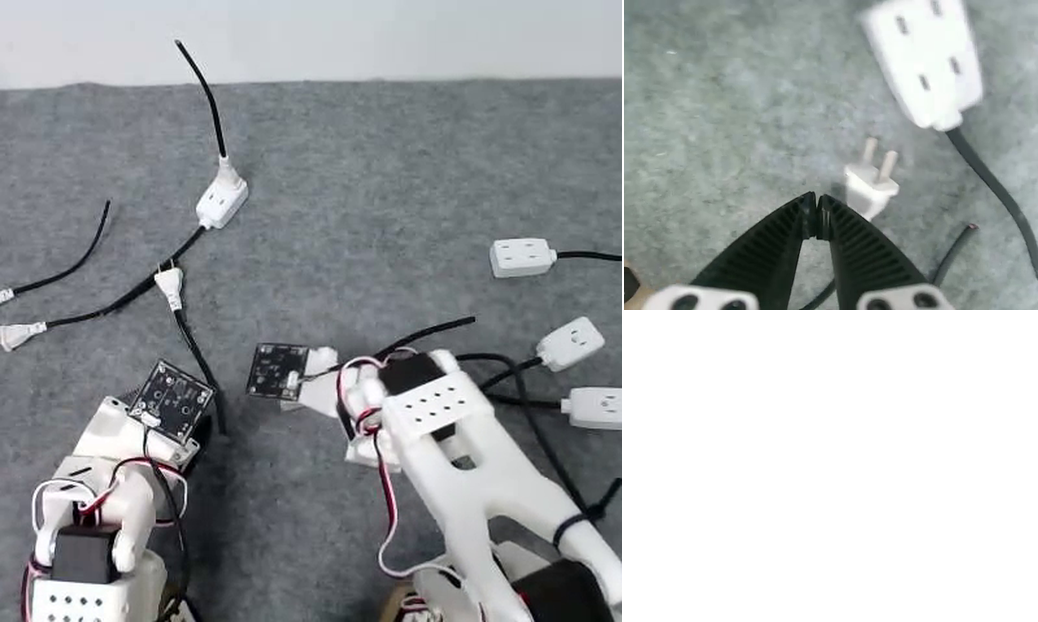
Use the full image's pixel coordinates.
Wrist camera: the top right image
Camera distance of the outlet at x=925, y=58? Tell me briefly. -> Around 0.105 m.
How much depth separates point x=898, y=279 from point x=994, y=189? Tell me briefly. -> by 0.064 m
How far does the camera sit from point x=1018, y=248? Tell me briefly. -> 0.165 m from the camera.
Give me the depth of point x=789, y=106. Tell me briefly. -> Depth: 0.124 m.
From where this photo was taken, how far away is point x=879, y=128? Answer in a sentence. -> That's 0.131 m.
